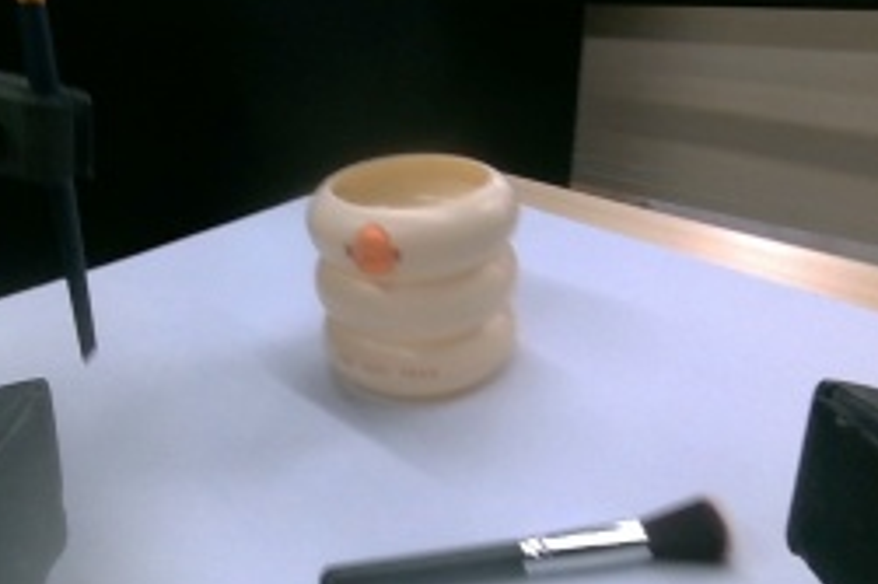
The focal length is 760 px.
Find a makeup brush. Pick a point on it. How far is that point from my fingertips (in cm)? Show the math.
Where the fingertips would meet: pixel (416, 400), depth ≈ 11.2 cm
Makeup brush: pixel (683, 533), depth ≈ 27.1 cm
Ahead = object depth − fingertip depth = 27.1 − 11.2 = 15.9 cm
Right of the fingertips ≈ 10.8 cm
Down from the fingertips ≈ 5.7 cm
Distance = √(ahead² + right² + down²) = √(15.9² + 10.8² + 5.7²) = 20.0 cm
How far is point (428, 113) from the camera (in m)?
1.326
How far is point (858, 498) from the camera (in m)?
0.078
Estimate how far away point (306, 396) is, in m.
0.395
